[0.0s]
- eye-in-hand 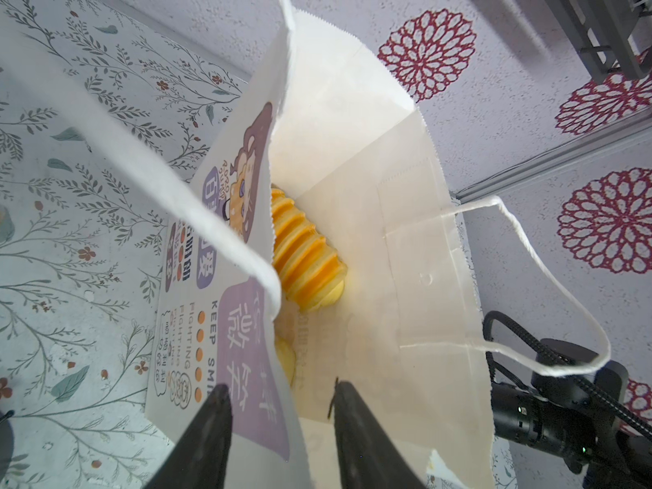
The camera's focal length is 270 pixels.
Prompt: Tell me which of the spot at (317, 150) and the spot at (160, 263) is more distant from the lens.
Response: Of the spot at (317, 150) and the spot at (160, 263), the more remote from the camera is the spot at (160, 263).

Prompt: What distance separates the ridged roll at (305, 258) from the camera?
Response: Measured from the camera, the ridged roll at (305, 258) is 235mm away.

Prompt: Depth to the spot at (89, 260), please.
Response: Seen from the camera, the spot at (89, 260) lies at a depth of 258mm.

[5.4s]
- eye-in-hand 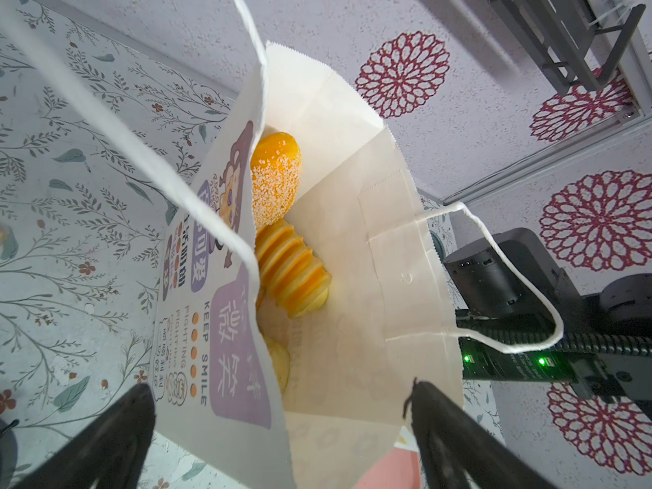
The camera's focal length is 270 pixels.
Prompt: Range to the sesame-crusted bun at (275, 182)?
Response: Seen from the camera, the sesame-crusted bun at (275, 182) lies at a depth of 212mm.

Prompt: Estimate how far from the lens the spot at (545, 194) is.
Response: The estimated depth of the spot at (545, 194) from the camera is 783mm.

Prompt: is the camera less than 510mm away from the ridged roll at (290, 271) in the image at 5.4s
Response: yep

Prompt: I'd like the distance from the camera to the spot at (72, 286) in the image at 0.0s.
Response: The range from the camera to the spot at (72, 286) in the image at 0.0s is 243mm.

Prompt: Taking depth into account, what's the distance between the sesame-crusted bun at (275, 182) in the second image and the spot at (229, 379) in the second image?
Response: The distance of the sesame-crusted bun at (275, 182) in the second image from the spot at (229, 379) in the second image is about 135mm.

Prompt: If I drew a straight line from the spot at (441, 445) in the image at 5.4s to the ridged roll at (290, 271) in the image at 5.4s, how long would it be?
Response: The Euclidean distance from the spot at (441, 445) in the image at 5.4s to the ridged roll at (290, 271) in the image at 5.4s measures 191mm.

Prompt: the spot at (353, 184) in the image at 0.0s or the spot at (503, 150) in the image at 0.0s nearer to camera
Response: Comparing how far the spot at (353, 184) in the image at 0.0s and the spot at (503, 150) in the image at 0.0s are from the camera, the nearer is the spot at (353, 184) in the image at 0.0s.

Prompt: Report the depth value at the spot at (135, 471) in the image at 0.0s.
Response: The camera depth at the spot at (135, 471) in the image at 0.0s is 242mm.

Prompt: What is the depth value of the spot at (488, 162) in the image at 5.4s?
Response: The distance from the camera to the spot at (488, 162) in the image at 5.4s is 807mm.

